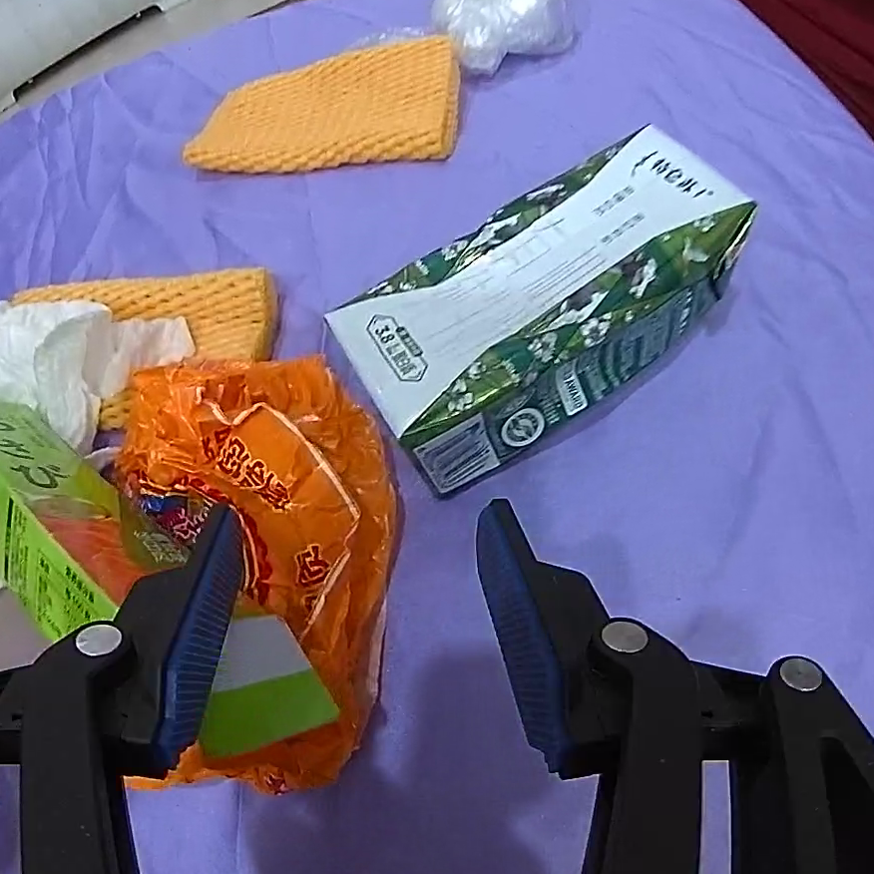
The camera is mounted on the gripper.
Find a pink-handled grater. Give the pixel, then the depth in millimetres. I don't see the pink-handled grater anywhere in the frame.
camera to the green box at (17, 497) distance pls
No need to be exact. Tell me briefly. It's about 135 millimetres away.
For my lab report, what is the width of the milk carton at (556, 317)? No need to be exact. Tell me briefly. Around 62 millimetres, I'd say.
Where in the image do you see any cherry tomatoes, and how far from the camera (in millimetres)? I can't see the cherry tomatoes here.
